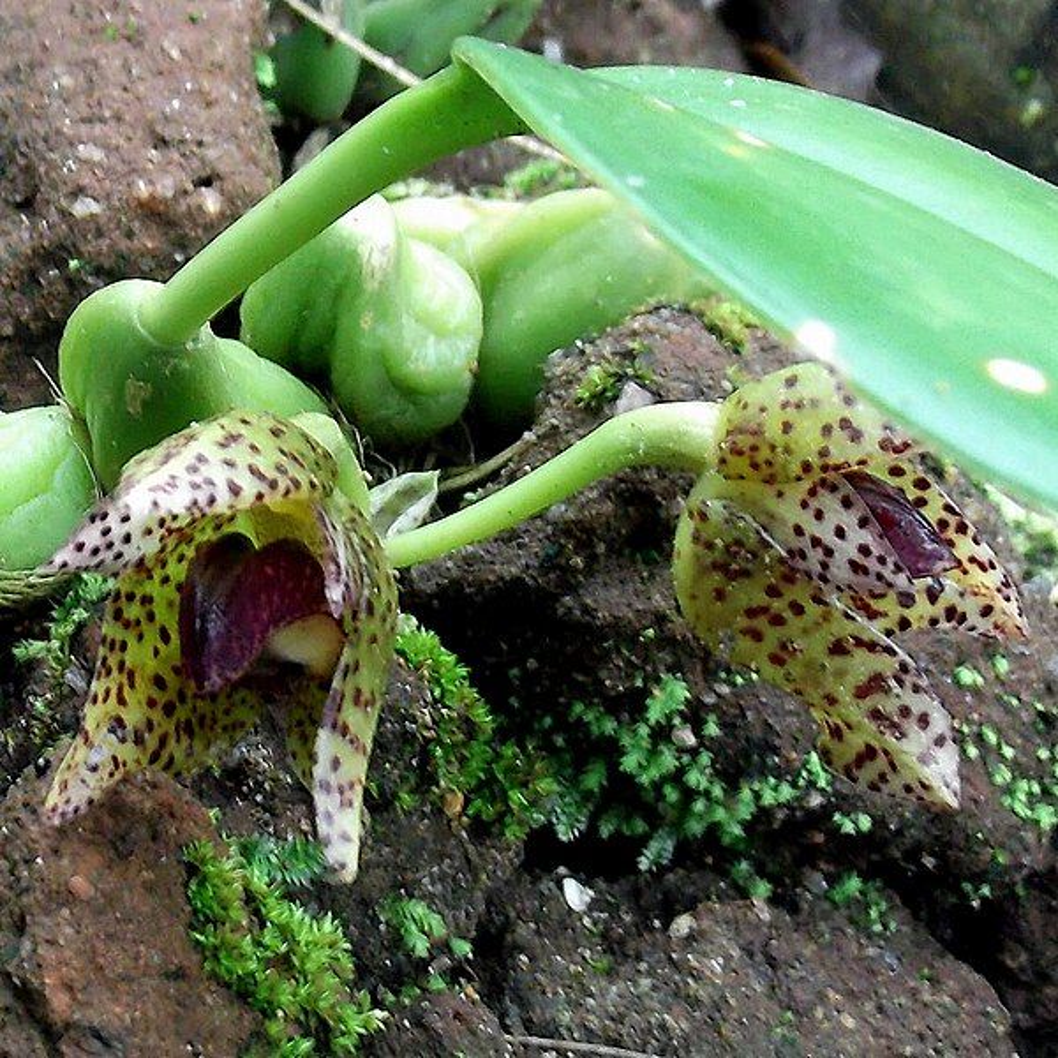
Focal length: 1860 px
closest to lens, the plant stem at (330, 193) or the rock at (736, 981):
plant stem
farther from camera (the point at (732, 850) vs the spotted petal at (355, 704)):
point at (732, 850)
depth at the point at (990, 665) (cm):
25.9
distance from camera to the point at (729, 618) (cm):
21.5
the point at (113, 11) z distance from camera (cm):
28.1
est. distance the rock at (736, 981) to the spotted petal at (355, 704) (cm):
7.2
